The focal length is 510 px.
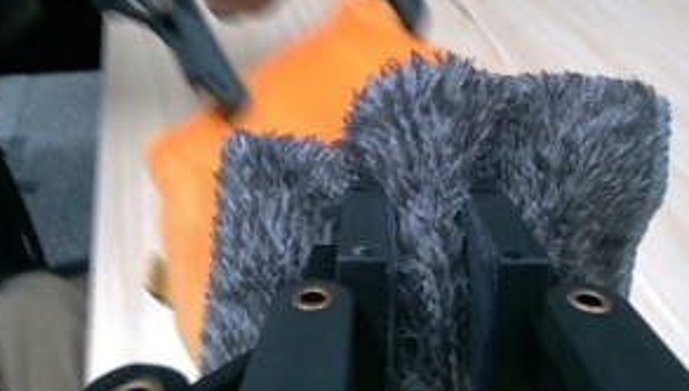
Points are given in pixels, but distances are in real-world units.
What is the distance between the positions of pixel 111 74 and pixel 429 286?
13.14 inches

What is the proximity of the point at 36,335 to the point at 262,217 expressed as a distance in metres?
0.275

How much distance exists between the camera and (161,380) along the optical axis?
6.2 cm

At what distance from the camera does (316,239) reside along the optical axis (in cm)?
9.5

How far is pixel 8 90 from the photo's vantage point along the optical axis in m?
1.552

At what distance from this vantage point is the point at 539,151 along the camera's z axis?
3.72 inches

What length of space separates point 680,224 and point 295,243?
21.4cm

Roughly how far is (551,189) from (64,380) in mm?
294

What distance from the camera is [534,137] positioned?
94 millimetres

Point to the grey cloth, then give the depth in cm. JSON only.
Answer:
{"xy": [565, 156], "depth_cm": 9.3}

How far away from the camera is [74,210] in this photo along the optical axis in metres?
1.198

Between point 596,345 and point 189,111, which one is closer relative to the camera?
point 596,345

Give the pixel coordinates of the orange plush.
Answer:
[283, 97]

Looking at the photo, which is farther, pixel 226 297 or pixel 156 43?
pixel 156 43

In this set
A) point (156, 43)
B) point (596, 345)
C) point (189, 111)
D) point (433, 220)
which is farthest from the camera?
point (156, 43)

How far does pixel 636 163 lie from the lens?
94 mm

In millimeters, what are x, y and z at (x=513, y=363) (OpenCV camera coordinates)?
(25, 25, 76)

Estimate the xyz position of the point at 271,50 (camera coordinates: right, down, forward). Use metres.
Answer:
(-0.051, -0.102, 0.360)

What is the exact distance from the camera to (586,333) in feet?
0.202
